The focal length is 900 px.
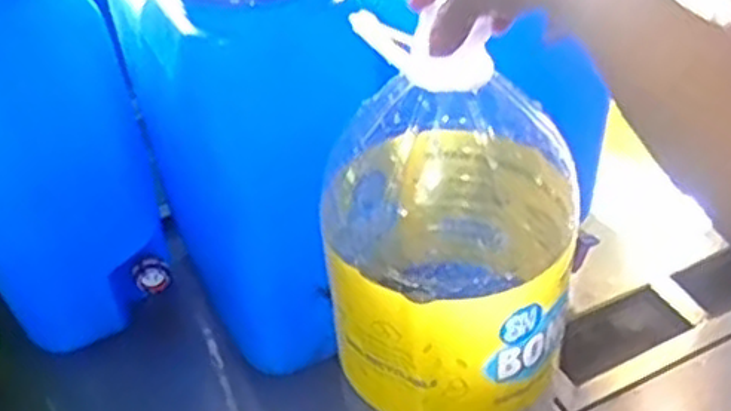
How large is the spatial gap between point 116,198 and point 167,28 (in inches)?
9.63

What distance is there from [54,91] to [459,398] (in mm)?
442

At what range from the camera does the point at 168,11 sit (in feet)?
2.34

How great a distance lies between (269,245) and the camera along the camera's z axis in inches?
31.79

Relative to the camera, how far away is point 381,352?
0.69m

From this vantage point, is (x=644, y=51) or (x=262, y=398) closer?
(x=644, y=51)

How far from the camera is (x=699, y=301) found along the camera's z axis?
100.5cm

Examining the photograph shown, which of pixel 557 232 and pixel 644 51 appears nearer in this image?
pixel 644 51

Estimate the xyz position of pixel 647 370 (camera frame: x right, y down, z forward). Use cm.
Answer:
(30.2, 17.7, 94.1)

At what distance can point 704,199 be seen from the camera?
1.378 feet

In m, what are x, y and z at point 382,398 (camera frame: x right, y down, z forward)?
(0.014, 0.160, 0.731)

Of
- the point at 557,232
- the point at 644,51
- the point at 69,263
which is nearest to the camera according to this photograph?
the point at 644,51

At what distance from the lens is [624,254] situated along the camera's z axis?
103.9 centimetres

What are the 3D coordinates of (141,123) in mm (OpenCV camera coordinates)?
(-227, -81, 939)

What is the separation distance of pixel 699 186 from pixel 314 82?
0.37 metres

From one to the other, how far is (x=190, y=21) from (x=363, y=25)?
0.548ft

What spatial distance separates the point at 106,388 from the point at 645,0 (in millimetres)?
778

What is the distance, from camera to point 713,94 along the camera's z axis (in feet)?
1.37

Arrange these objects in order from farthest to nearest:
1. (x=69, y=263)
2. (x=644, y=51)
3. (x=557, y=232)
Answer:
(x=69, y=263) > (x=557, y=232) > (x=644, y=51)

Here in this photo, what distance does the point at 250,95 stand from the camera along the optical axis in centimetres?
71.9

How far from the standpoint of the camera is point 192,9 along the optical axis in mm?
686

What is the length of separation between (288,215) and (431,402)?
0.683 ft
